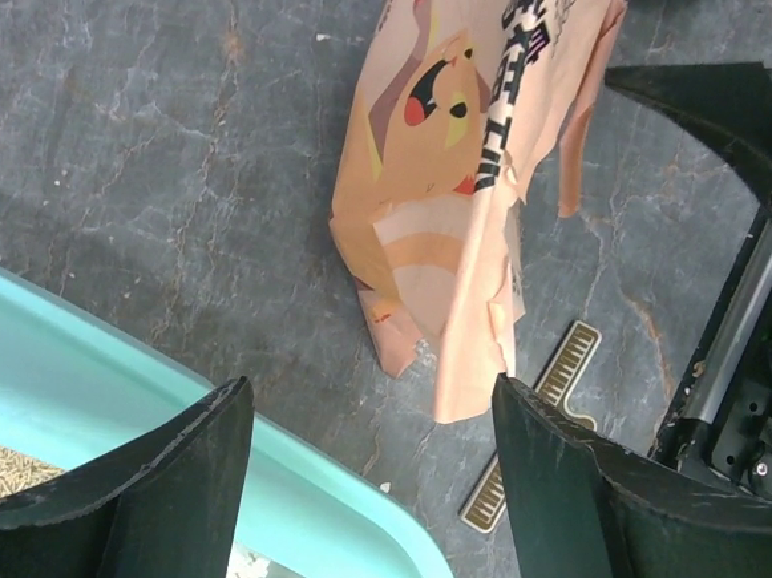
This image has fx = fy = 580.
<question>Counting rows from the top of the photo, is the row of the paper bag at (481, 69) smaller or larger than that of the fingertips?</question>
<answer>smaller</answer>
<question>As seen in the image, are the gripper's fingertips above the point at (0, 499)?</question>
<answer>yes</answer>
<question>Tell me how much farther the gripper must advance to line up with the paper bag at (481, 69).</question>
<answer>6.1 inches</answer>
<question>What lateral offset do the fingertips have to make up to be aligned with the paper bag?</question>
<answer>right 1.8 inches</answer>
